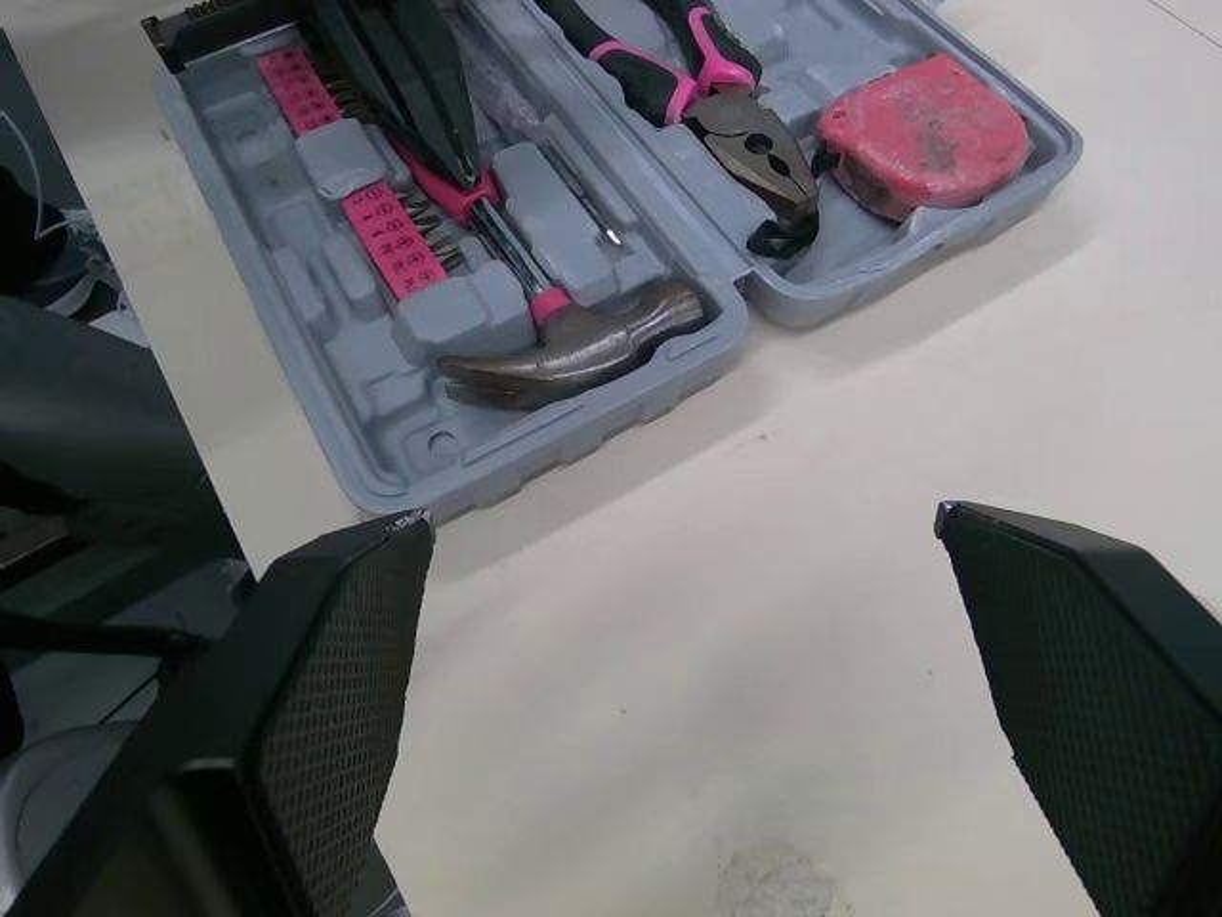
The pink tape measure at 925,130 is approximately 6.1 centimetres in width.
